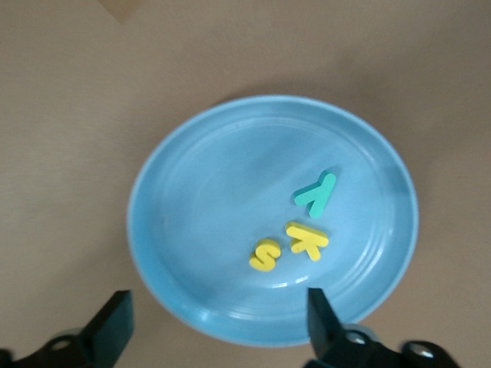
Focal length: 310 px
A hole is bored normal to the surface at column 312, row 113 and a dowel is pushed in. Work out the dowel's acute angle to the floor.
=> About 42 deg.
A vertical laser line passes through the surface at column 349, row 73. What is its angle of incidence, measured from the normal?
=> About 0 deg.
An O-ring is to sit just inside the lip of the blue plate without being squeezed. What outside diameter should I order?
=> About 19.0 centimetres.
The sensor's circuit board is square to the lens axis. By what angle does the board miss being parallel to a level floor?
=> About 22 deg.
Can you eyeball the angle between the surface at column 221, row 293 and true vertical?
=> About 75 deg.
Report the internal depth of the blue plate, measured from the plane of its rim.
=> About 2.0 centimetres.
